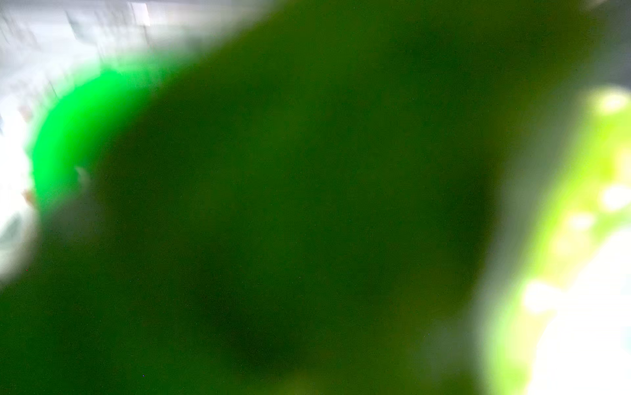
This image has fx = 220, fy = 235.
1. Depth reading at the spot at (x=255, y=372)? No need to be exact. Write numbers in words.
Eight centimetres.
2. Depth reading at the spot at (x=256, y=352)? No need to be exact. Write numbers in words.
Eight centimetres.
3. Depth reading at the spot at (x=249, y=376)? No need to be exact. Write numbers in words.
Eight centimetres.
